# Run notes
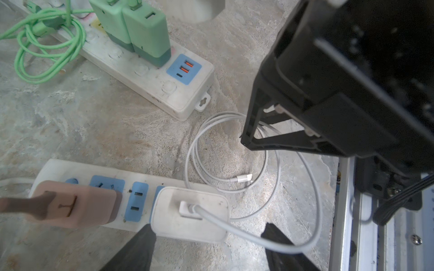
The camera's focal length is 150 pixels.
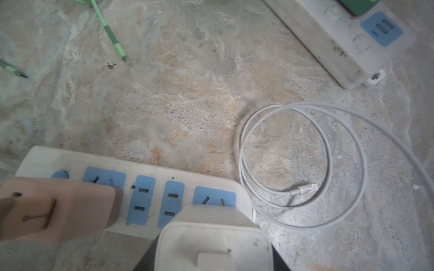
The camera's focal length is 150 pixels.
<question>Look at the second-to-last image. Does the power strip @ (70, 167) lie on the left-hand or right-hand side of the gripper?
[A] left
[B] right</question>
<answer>A</answer>
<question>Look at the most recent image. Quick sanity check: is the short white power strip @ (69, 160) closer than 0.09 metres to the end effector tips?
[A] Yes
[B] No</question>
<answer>B</answer>
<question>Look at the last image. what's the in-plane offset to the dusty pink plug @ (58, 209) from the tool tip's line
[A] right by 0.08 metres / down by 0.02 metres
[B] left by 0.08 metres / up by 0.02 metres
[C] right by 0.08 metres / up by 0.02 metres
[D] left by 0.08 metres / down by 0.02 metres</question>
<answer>B</answer>
